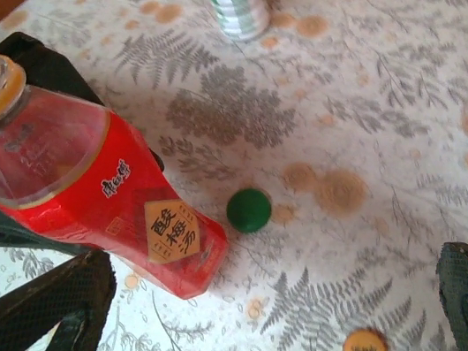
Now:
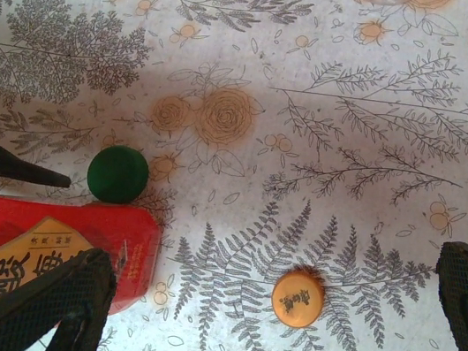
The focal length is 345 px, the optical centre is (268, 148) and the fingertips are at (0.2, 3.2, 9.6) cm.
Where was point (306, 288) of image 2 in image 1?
[376, 347]
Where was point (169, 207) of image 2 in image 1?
[280, 246]
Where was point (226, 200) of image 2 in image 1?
[325, 255]
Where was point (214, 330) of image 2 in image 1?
out of view
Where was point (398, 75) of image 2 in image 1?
out of view
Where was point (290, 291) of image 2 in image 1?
[362, 343]
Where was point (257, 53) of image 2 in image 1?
[377, 152]
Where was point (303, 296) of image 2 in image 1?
out of view
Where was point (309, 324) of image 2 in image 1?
out of view
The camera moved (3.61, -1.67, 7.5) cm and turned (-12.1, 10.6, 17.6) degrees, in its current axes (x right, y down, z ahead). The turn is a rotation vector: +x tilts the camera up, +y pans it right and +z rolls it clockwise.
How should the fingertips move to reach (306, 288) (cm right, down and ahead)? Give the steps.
In image 1: (376, 347)
Lens distortion: small
With the camera's turn undone = (376, 347) rotated by (12.1, -10.6, -17.6) degrees = (341, 227)
Parallax in y = 227 - 288 = -61 px
Pixels from centre = 227 - 148 = 79 px
Depth = (focal length * move down - pixels from centre * move ahead) / parallax = (345 * (-1.67) - 79 * 7.5) / (-61) = (-576.15 - 592.5) / (-61) = -1168.65 / (-61) = 19.2 cm
Right of the camera = (x - centre x) * depth / focal length = (306 - 268) * 19.2 / 345 = 2.1 cm
Down from the camera = (y - centre y) * depth / focal length = (288 - 148) * 19.2 / 345 = 7.8 cm
Offset = (right, down, depth) - fingertips = (2.1, 7.8, 19.2) - (0.2, 3.2, 9.6) = (1.9, 4.6, 9.6) cm
Is that point where the fingertips would close? no
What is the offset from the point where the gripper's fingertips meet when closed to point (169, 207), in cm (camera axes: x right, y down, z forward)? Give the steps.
In image 1: (280, 246)
Lens distortion: small
With the camera's turn undone = (280, 246) rotated by (12.1, -10.6, -17.6) degrees = (235, 174)
Parallax in x = 235 - 169 = 66 px
Pixels from centre = 235 - 268 = -33 px
Depth = (focal length * move right - pixels from centre * move ahead) / parallax = (345 * 3.61 - (-33) * 7.5) / 66 = (1245.45 - (-247.5)) / 66 = 1492.95 / 66 = 22.6 cm
Right of the camera = (x - centre x) * depth / focal length = (169 - 268) * 22.6 / 345 = -6.5 cm
Down from the camera = (y - centre y) * depth / focal length = (207 - 148) * 22.6 / 345 = 3.9 cm
Offset = (right, down, depth) - fingertips = (-6.5, 3.9, 22.6) - (0.2, 3.2, 9.6) = (-6.7, 0.7, 13.0) cm
Is that point where the fingertips would close? no
